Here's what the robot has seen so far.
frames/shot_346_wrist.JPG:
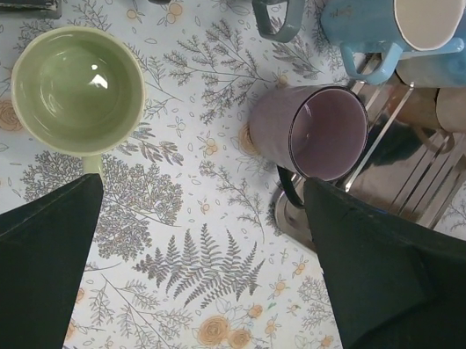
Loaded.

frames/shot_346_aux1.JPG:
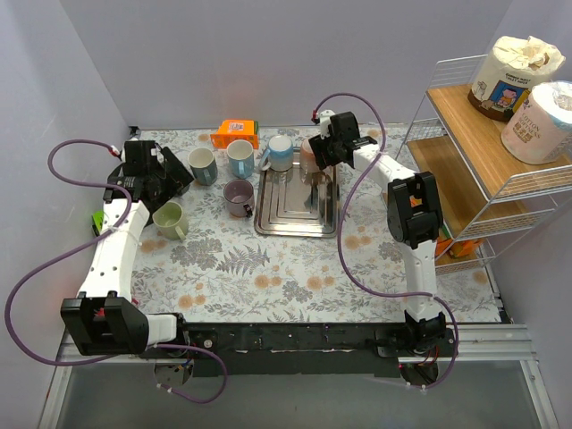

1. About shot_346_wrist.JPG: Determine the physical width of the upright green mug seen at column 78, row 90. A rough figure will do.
Around 86 mm.
